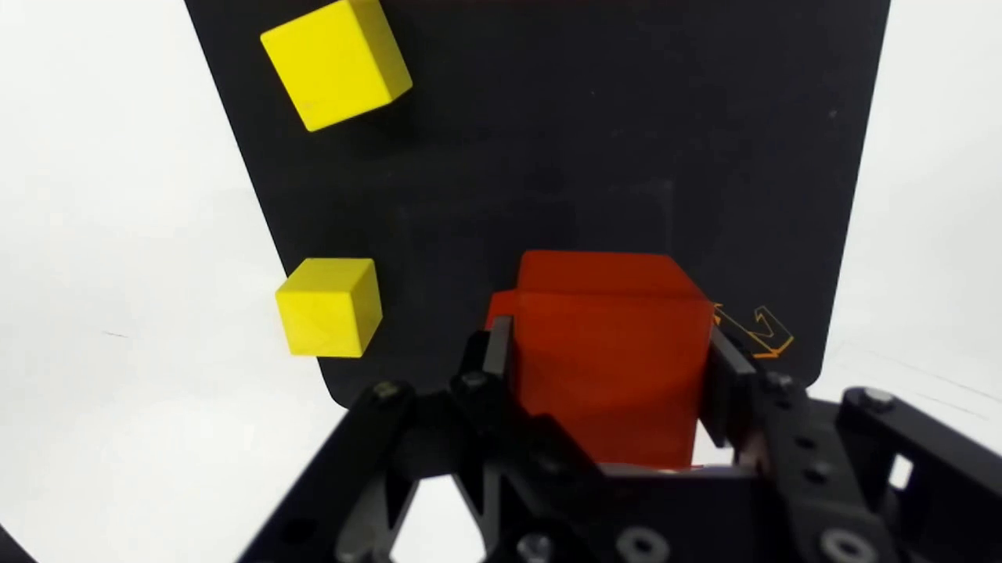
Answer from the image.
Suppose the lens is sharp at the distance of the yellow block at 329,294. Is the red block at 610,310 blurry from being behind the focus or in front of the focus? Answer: In front of the focus
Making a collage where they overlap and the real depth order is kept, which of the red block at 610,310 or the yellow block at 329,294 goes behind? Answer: The yellow block
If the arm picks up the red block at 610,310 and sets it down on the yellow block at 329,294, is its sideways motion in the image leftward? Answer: Yes
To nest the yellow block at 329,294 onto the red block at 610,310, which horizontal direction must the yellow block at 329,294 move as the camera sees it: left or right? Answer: Right
